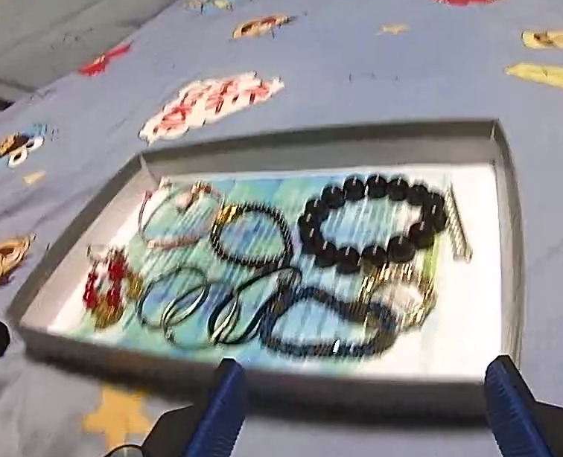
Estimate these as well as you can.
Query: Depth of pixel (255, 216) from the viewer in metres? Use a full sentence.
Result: Pixel (255, 216) appears at a camera distance of 0.314 metres.
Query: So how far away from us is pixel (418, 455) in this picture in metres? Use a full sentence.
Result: The depth of pixel (418, 455) is 0.154 metres.
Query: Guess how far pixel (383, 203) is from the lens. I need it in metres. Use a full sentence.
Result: Pixel (383, 203) appears at a camera distance of 0.283 metres.
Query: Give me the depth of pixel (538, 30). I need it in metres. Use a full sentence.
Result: From the viewpoint of this photo, pixel (538, 30) is 0.482 metres away.
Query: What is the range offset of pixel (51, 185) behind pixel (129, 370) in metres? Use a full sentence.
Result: Taking pixel (129, 370) as the reference, pixel (51, 185) is farther away by 0.236 metres.
